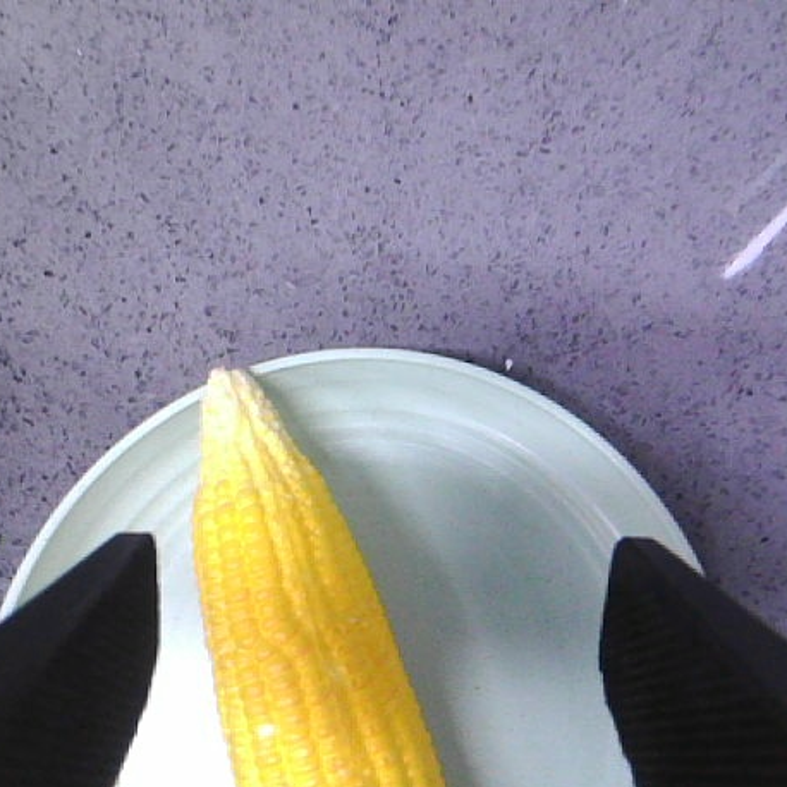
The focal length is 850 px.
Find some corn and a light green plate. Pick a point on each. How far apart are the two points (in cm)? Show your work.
Corn: at (323, 722), depth ≈ 19.5 cm
Light green plate: at (487, 506), depth ≈ 24.3 cm
Offset across the image ≈ 6.0 cm
Depth offset = 24.3 − 19.5 = 4.8 cm
Total distance = √(offset across the image² + depth offset²) = √(6.0² + 4.8²) = 7.7 cm
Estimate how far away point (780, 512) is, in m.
0.259
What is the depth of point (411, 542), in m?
0.243
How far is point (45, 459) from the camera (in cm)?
24.7
